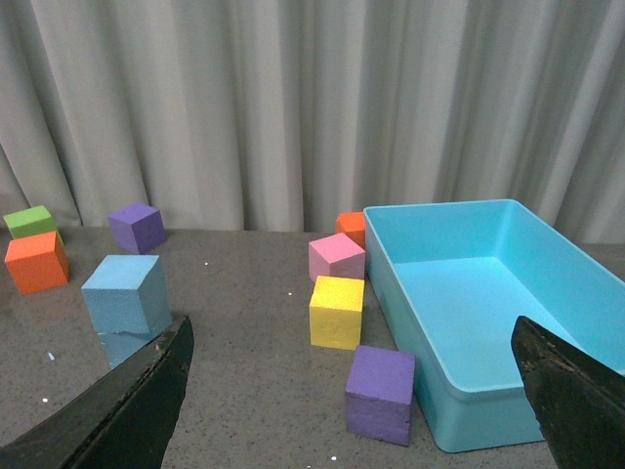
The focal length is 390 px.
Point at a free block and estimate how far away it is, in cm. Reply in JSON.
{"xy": [378, 390], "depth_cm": 34.1}
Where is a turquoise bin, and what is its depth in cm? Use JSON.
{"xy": [456, 269], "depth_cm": 61.2}
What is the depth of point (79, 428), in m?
0.06
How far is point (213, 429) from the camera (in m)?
0.38
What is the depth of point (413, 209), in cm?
58.3
